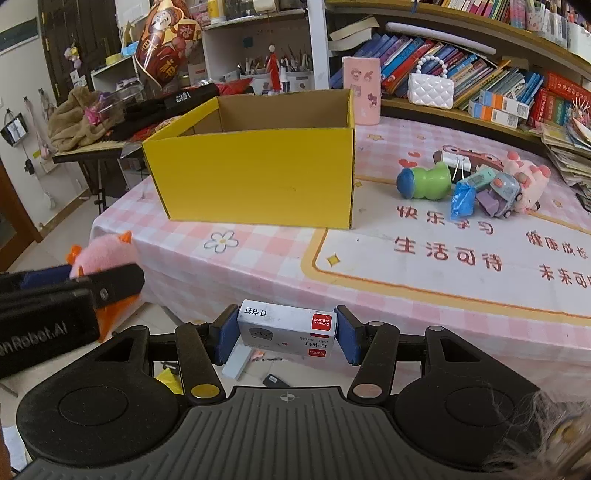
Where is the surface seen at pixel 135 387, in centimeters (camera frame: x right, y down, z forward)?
(-3.6, 3.4, 5.2)

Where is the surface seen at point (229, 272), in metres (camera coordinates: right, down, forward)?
(-0.057, 0.027, 0.278)

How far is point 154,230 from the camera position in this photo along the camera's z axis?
13.39 inches

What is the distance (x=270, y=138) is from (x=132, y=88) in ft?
3.236

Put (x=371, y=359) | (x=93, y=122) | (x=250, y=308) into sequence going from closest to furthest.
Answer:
(x=371, y=359), (x=250, y=308), (x=93, y=122)

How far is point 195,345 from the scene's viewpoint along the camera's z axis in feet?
0.260

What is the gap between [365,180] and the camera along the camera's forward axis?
1.250ft

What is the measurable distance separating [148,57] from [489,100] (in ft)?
3.309

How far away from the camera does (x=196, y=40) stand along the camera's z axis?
0.696 m

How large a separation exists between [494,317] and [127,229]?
1.489ft

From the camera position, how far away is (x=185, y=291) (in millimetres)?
352

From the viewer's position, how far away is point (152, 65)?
2.195 ft

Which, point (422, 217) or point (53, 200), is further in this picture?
point (53, 200)

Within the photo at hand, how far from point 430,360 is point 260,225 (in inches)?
10.69

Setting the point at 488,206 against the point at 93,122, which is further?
the point at 93,122

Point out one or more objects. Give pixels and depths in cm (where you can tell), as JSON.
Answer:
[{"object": "blue wrapper", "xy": [462, 201], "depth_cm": 28.9}, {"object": "small toy car", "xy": [501, 198], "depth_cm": 27.2}, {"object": "table", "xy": [259, 266], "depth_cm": 27.5}, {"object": "pink plush pig", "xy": [530, 181]}, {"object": "small white staple box", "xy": [287, 329], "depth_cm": 12.3}]

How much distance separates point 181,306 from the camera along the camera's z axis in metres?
0.392

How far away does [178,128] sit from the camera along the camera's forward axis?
0.332 metres
